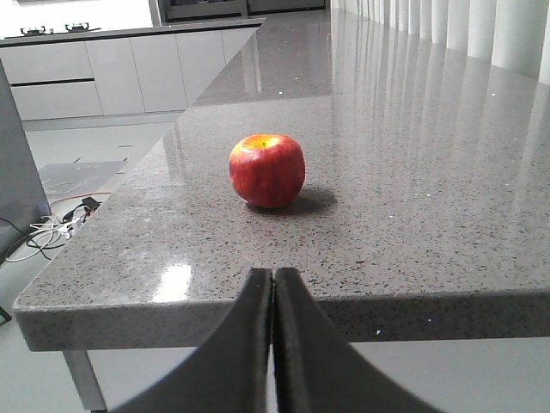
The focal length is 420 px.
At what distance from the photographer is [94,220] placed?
1.370 feet

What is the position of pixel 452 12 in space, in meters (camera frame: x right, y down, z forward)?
(0.503, -0.508, 1.200)

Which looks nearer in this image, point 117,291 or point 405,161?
point 117,291

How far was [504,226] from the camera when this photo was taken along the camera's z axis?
34.8 cm

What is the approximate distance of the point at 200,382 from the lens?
0.067 metres

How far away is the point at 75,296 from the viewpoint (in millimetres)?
309

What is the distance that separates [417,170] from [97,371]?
1.185ft

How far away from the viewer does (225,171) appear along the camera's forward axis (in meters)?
0.512

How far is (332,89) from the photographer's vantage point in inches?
35.26

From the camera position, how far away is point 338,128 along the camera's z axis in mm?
636

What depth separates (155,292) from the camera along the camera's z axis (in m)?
0.303

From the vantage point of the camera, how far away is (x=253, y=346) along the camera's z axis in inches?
3.13

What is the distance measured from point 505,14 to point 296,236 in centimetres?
85.1

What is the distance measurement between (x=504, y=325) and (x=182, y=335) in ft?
0.712

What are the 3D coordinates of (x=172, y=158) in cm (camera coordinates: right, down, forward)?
(-13.6, -4.6, 57.2)

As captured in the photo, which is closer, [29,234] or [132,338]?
[132,338]

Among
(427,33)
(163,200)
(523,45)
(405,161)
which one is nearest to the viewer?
(163,200)

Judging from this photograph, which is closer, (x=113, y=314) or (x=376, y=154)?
(x=113, y=314)

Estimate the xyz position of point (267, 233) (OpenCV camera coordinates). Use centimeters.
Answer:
(-0.5, 3.5, 36.6)

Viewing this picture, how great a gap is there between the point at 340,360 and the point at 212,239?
11.73 inches

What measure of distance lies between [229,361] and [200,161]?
49.2 cm

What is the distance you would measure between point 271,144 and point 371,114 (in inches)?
13.99

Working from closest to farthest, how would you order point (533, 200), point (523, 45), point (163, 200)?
point (533, 200)
point (163, 200)
point (523, 45)
